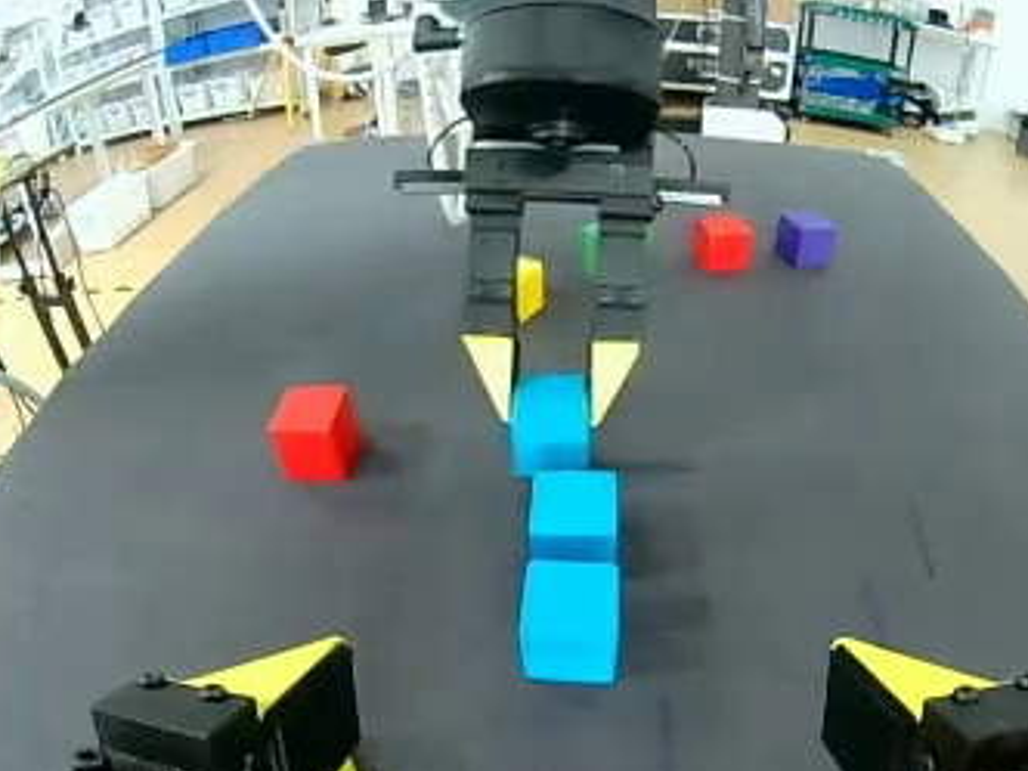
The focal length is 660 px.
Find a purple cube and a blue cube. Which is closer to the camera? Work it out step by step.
Purple cube: at (803, 243), depth ≈ 42.1 cm
Blue cube: at (571, 611), depth ≈ 19.5 cm
Depths: 19.5 < 42.1
Closer: blue cube
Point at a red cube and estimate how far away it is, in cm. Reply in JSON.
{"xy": [317, 425], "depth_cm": 25.4}
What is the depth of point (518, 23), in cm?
17.2
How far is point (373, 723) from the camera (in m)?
0.19
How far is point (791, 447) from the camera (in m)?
0.30
